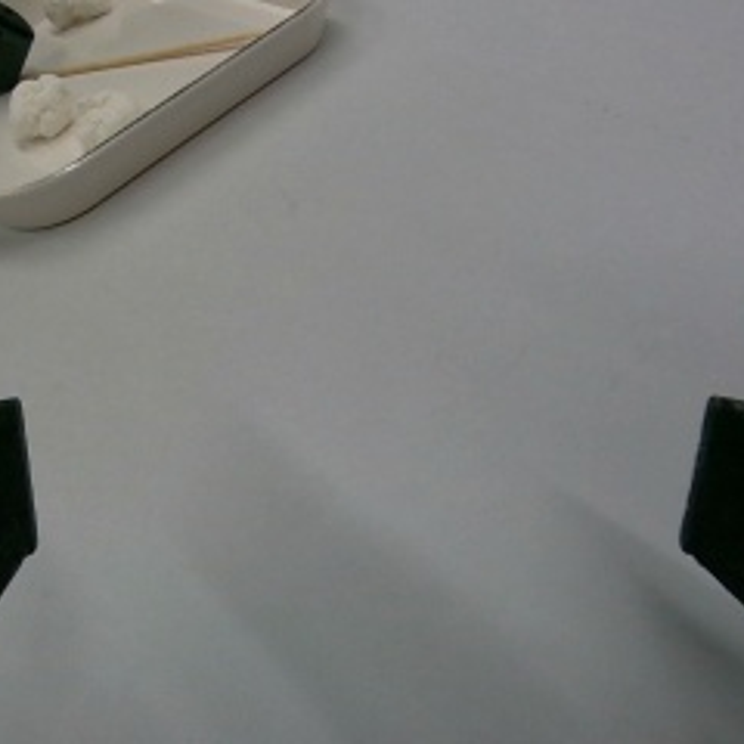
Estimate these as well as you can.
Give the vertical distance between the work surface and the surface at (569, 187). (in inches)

roughly 0.0 inches

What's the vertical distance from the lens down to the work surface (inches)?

roughly 4.5 inches

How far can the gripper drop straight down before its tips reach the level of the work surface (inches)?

roughly 0.8 inches

